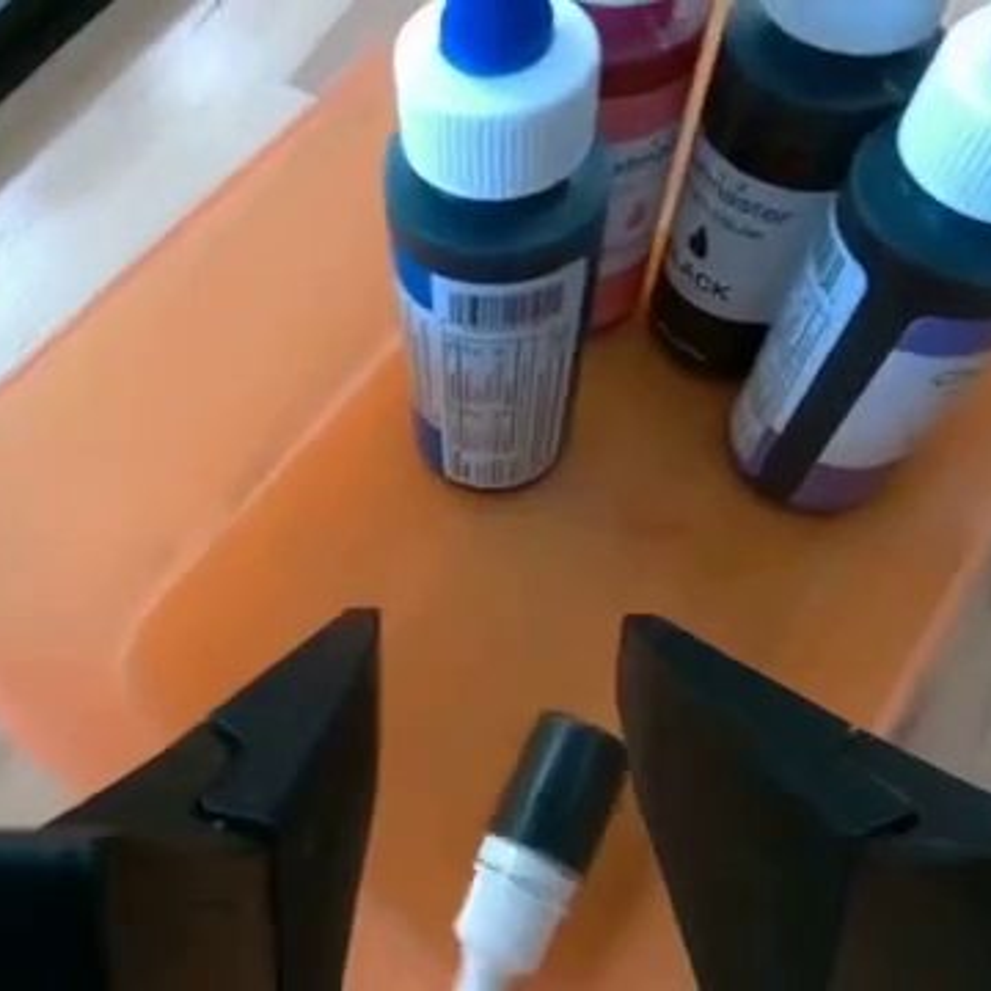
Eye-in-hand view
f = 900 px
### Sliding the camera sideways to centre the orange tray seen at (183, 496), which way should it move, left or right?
Left

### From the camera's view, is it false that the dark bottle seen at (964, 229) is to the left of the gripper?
Yes

